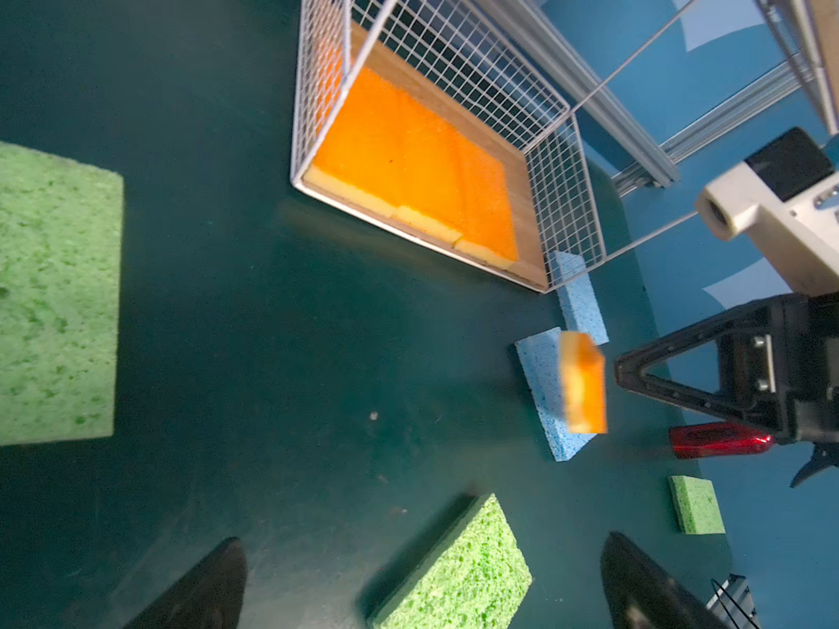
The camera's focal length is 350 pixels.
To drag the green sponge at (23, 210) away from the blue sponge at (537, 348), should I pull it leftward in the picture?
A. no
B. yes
B
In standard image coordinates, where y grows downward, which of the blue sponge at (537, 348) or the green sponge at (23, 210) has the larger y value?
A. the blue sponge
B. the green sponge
A
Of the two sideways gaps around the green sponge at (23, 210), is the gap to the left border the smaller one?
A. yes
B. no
A
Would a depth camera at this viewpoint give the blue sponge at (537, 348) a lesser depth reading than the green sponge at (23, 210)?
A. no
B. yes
A
